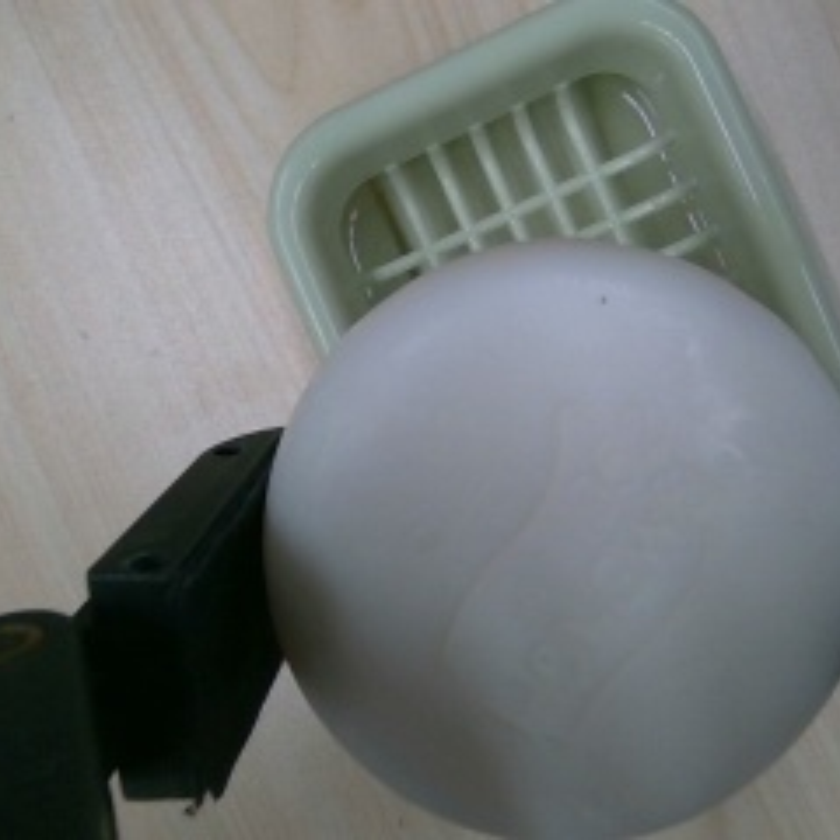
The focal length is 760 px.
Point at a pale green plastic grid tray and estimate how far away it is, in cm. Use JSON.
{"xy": [572, 131], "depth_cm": 13.9}
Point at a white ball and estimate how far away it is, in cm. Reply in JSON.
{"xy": [572, 519], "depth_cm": 7.0}
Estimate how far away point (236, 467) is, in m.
0.085
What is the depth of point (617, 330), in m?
0.070
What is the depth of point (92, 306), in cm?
17.0
